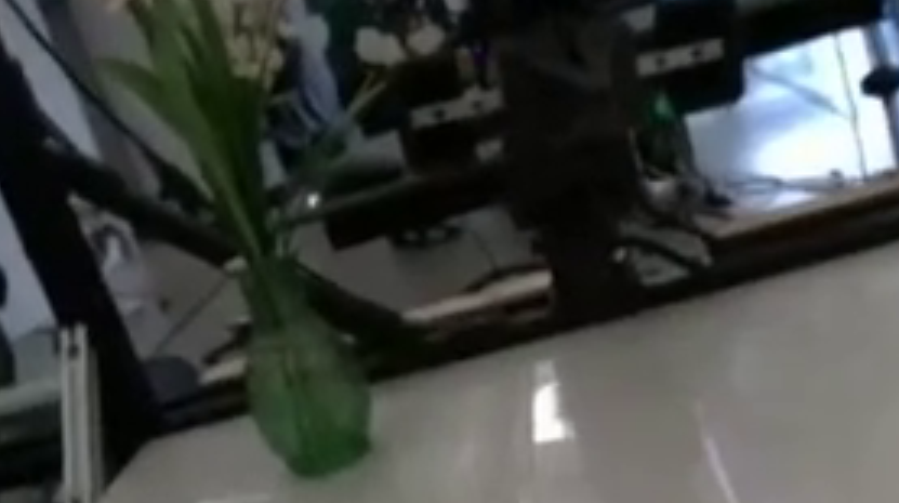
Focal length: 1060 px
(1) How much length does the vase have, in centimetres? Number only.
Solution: 13.2
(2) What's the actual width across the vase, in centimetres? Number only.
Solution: 6.5
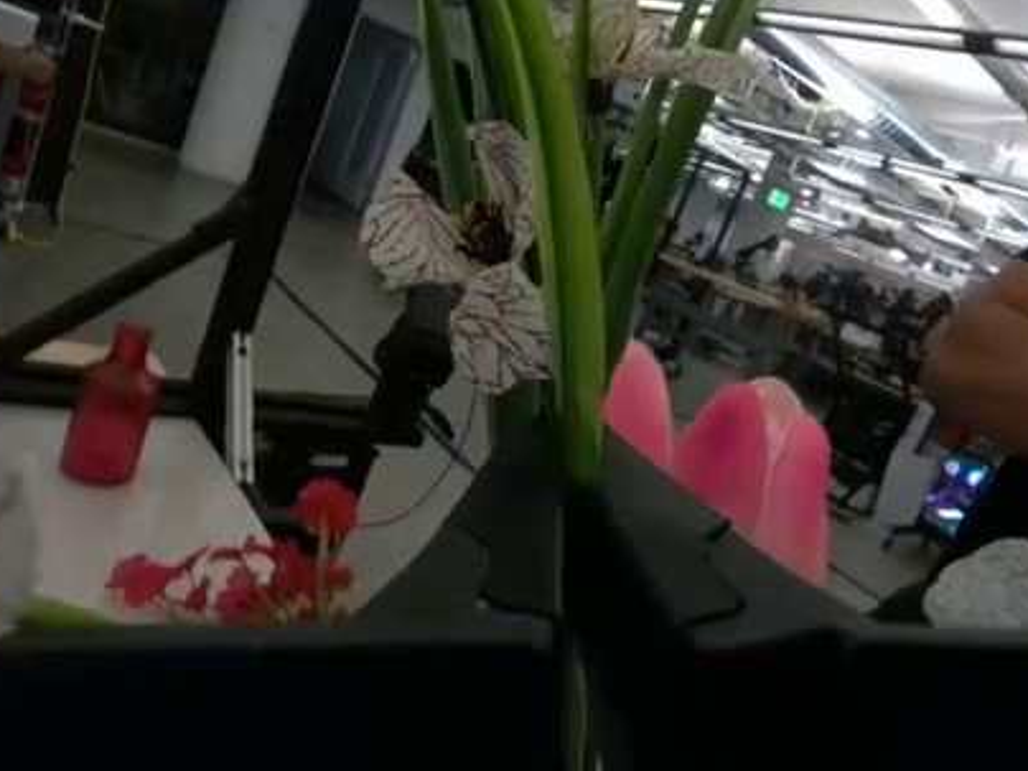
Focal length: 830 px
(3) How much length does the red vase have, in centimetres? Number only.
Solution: 13.3
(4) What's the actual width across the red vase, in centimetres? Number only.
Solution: 5.6
